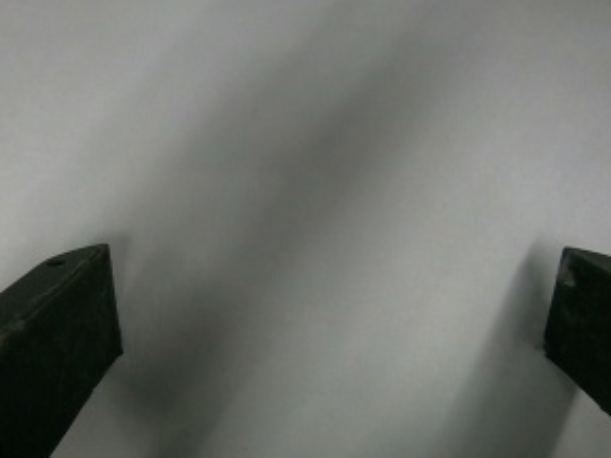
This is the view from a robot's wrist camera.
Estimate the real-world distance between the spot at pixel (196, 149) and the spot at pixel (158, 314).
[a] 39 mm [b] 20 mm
a
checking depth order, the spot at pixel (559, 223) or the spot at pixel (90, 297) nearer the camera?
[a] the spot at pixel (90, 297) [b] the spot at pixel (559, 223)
a
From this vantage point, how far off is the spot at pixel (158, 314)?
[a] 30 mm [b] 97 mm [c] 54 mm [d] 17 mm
b
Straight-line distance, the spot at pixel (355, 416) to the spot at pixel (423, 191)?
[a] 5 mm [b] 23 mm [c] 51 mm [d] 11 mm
c
